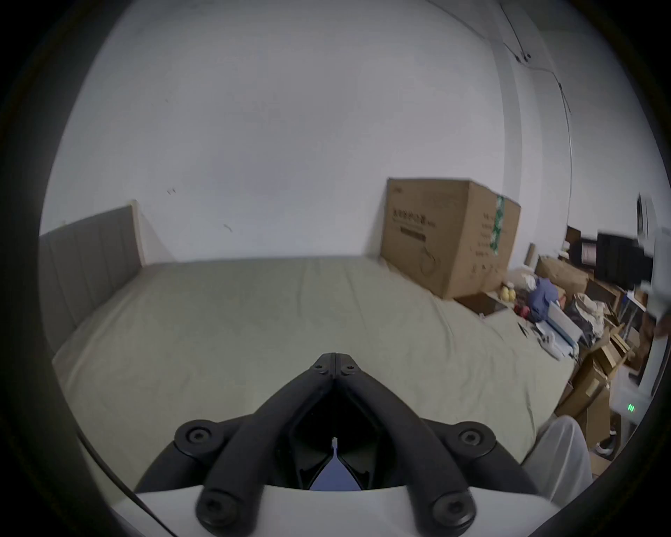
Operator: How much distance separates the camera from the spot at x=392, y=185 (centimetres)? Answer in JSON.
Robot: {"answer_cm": 109.9}
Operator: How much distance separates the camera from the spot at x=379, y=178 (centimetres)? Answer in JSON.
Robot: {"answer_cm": 109.2}
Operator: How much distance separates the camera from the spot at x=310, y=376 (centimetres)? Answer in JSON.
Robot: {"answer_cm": 8.2}
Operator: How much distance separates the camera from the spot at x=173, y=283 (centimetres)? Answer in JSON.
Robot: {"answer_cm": 66.8}
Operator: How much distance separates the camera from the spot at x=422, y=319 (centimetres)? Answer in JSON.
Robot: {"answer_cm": 62.0}
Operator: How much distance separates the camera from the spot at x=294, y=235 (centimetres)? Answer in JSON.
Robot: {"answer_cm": 108.6}
